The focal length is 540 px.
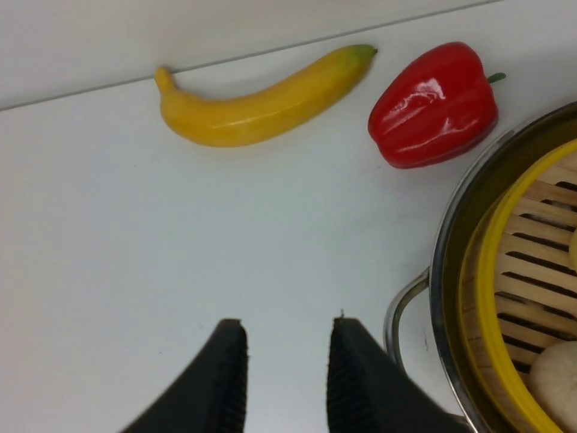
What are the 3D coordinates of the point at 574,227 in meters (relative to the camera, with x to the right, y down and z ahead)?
(0.190, 0.007, 0.368)

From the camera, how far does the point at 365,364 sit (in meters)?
0.09

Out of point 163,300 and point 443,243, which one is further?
point 163,300

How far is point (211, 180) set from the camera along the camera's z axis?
45.2 cm

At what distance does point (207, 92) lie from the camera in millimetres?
474

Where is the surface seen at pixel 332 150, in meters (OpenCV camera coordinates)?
(0.036, -0.054, 0.446)

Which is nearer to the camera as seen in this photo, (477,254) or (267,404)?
(477,254)

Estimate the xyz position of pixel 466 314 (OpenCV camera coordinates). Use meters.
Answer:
(0.110, 0.060, 0.338)

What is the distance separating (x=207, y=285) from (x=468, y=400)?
0.683ft

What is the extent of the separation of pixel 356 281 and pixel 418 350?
0.218 ft

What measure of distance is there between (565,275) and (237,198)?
0.24 m

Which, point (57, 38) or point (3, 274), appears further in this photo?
point (3, 274)

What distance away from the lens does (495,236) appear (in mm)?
330

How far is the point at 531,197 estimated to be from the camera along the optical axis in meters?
0.37

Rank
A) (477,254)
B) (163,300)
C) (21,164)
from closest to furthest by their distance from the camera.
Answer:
(477,254)
(163,300)
(21,164)

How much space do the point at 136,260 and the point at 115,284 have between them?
0.03 meters

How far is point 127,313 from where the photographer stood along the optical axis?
0.43m

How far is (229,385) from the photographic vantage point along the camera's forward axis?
0.09 meters

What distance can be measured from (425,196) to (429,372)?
0.13 meters

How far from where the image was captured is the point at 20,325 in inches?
17.32

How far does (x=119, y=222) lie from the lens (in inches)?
17.83

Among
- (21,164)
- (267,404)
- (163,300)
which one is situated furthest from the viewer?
(21,164)

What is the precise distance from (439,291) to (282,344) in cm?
13.1
